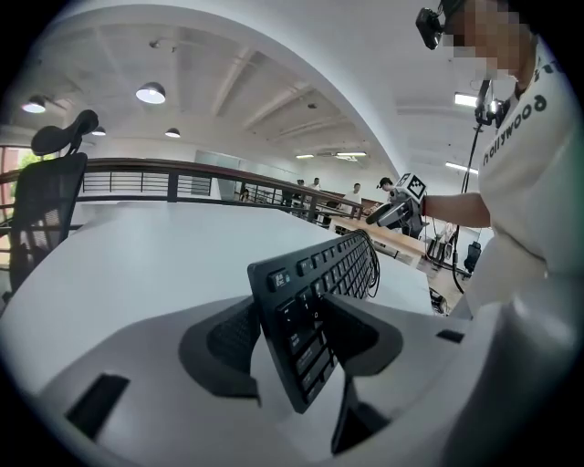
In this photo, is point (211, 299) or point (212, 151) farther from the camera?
point (212, 151)

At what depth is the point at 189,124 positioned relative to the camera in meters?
3.726

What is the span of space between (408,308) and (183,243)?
0.507 m

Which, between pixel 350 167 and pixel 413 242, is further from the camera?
pixel 350 167

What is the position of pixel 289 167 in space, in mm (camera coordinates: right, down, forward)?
(-81, -3315, 6791)

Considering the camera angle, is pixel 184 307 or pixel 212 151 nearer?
pixel 184 307

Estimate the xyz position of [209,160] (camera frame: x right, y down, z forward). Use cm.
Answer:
(-349.0, -303.5, 501.0)

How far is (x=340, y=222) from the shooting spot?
1.391 metres

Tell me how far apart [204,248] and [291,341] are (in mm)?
286

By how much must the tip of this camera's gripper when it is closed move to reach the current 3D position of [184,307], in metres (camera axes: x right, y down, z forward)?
(-0.141, 0.043, 0.024)

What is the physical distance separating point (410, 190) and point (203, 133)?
6622 mm

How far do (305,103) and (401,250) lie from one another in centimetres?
418.6

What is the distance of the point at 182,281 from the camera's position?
0.567ft

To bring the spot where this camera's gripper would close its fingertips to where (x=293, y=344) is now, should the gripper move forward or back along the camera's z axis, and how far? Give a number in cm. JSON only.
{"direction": "back", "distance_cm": 3.0}

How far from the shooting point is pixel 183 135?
382.9 centimetres

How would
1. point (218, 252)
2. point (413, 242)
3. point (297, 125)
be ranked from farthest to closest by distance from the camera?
1. point (297, 125)
2. point (413, 242)
3. point (218, 252)

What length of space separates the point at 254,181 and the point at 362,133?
194.3 cm

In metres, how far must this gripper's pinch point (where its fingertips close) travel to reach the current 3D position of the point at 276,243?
0.307

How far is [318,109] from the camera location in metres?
3.112

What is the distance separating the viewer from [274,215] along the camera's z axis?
32.70 inches

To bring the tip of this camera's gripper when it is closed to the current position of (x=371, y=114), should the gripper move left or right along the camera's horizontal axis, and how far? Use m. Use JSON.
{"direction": "right", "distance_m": 1.167}

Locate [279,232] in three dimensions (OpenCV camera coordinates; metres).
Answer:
(-0.046, 0.004, 0.541)

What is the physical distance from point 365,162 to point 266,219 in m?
5.736

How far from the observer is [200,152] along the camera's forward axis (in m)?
4.648

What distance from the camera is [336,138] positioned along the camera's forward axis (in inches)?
171.17

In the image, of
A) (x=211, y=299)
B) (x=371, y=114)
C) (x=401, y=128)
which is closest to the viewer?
(x=211, y=299)

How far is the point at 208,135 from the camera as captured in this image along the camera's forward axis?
172.49 inches
